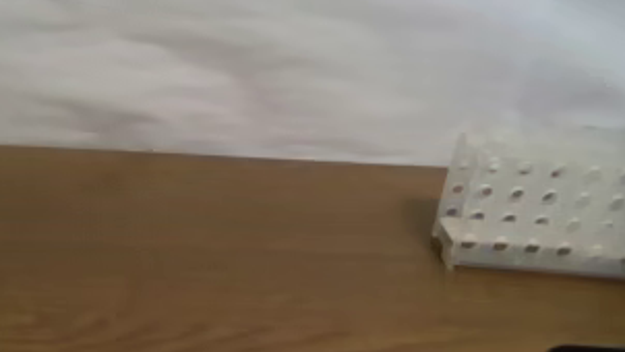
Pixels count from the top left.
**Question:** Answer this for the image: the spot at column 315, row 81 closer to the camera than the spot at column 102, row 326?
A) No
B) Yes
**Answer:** A

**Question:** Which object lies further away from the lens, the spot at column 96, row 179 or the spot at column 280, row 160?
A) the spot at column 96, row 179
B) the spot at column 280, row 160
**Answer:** B

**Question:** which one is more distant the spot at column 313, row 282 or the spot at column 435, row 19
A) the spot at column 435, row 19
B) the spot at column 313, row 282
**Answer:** A

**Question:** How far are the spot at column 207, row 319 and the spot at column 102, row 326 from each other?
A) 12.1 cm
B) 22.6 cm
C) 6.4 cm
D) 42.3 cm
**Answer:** C

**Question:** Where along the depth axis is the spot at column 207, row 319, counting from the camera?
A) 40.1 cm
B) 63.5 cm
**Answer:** A

